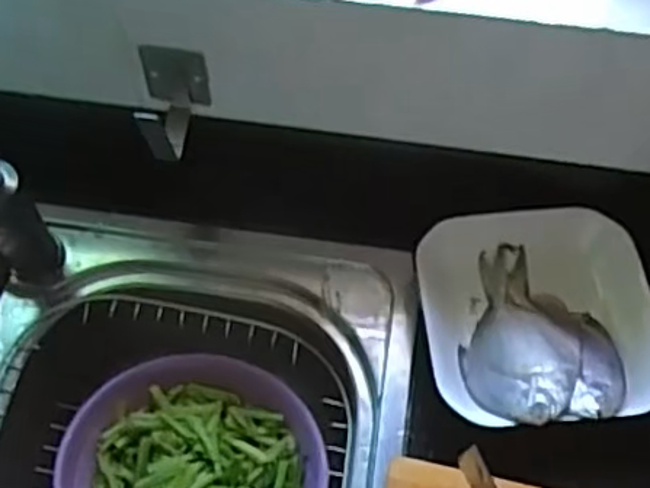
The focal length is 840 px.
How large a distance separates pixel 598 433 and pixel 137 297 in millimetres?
408

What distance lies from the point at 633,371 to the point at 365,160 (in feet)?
0.926

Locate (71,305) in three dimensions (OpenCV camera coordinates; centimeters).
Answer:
(-21.8, 5.3, 71.8)

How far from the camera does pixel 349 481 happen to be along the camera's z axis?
0.656 meters

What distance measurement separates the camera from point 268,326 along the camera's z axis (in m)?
0.733

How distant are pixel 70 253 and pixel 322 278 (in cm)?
22.1

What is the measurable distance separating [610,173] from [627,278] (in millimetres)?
107

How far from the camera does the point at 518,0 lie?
572mm

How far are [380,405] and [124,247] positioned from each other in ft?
0.866

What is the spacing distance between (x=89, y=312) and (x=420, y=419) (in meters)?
0.296

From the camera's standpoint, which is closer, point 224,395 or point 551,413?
point 551,413

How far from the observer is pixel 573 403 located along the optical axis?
616 mm

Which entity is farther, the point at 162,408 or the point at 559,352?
the point at 162,408

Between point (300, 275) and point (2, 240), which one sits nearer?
point (2, 240)

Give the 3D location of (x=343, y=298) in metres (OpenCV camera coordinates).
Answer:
(0.015, 0.046, 0.709)

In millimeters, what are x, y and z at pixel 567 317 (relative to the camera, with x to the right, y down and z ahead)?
(192, 59, 680)

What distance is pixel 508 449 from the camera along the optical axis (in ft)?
2.350

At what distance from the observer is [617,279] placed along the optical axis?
2.241 feet

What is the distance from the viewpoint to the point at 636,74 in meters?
0.720

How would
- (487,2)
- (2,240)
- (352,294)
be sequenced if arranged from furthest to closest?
(352,294) > (2,240) > (487,2)

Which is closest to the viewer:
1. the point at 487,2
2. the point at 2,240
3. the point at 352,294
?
the point at 487,2

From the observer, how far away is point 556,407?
0.608 metres

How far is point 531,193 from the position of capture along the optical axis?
0.760 metres
